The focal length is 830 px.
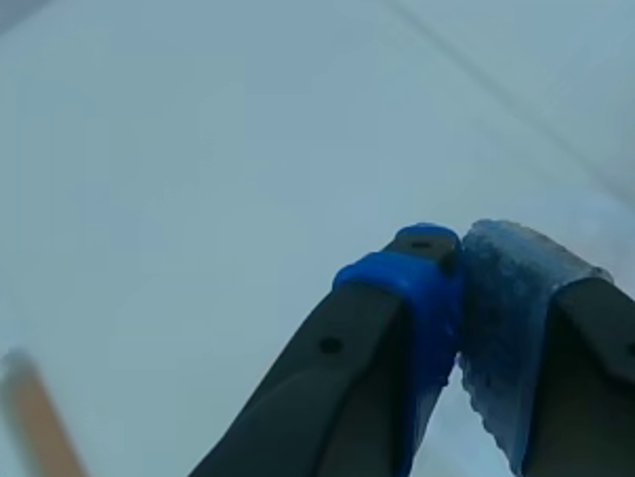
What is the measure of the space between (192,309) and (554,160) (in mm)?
178

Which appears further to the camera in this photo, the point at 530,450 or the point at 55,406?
the point at 55,406

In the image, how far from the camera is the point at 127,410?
37.1 centimetres

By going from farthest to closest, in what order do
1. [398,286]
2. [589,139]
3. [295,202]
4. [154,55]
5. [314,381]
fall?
[154,55]
[295,202]
[589,139]
[398,286]
[314,381]

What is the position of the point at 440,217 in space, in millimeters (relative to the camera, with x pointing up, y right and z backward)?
(9, 55, -368)

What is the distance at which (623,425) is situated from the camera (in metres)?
0.083

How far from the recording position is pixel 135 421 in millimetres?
367

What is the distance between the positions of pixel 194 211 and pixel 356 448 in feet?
1.099

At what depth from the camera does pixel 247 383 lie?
35.9 cm

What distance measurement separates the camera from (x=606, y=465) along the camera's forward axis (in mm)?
88

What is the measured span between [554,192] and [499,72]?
2.97 inches

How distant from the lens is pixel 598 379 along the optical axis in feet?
0.289

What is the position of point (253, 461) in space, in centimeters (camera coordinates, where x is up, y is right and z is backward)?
(-2.0, -0.6, -7.5)

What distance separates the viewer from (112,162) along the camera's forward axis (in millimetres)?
451

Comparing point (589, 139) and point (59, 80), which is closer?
point (589, 139)

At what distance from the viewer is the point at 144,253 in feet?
1.355

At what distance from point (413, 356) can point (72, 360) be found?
0.313 metres

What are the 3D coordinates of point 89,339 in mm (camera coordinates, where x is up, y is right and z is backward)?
(-47, -106, -397)

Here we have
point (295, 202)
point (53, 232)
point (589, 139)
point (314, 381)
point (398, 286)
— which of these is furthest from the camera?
point (53, 232)

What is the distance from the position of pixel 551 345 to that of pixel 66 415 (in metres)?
0.318

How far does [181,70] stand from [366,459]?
402mm

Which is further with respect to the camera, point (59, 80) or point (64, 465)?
point (59, 80)

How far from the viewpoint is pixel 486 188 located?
368mm
